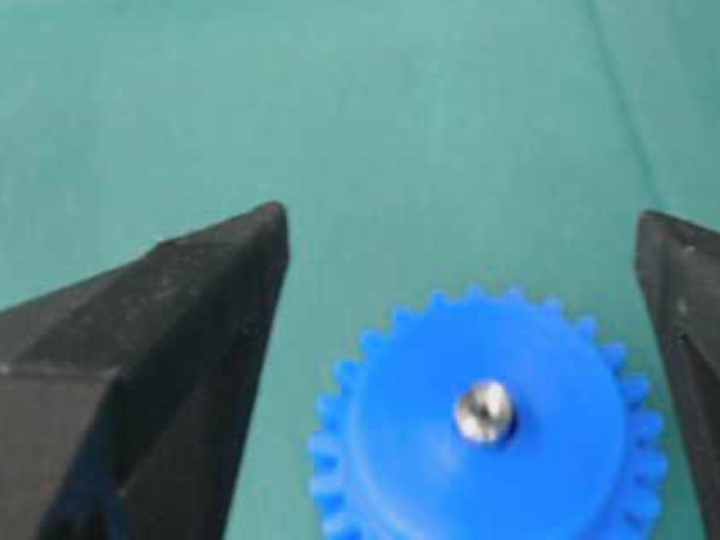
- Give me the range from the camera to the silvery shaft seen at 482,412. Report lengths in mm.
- 230 millimetres
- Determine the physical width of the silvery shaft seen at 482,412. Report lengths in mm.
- 12 millimetres
